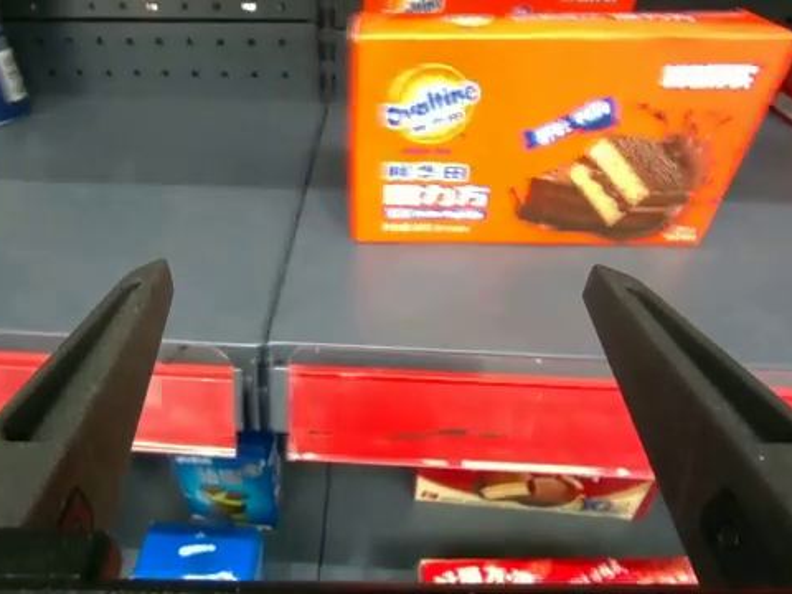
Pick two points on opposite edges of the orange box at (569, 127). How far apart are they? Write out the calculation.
Actual size ≈ 17.7 cm
Endpoints: (348, 127), (756, 127)
Apparent size = 756 - 348 = 408 px
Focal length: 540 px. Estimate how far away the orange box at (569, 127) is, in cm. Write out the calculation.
Depth = focal length * actual size / apparent size = 540 * 17.7 / 408 = 23.4 cm
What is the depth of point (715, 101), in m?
0.225
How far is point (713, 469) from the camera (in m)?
0.080
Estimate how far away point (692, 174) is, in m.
0.246
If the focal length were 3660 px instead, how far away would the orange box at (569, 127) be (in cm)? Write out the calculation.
Depth = focal length * actual size / apparent size = 3660 * 17.7 / 408 = 158.8 cm
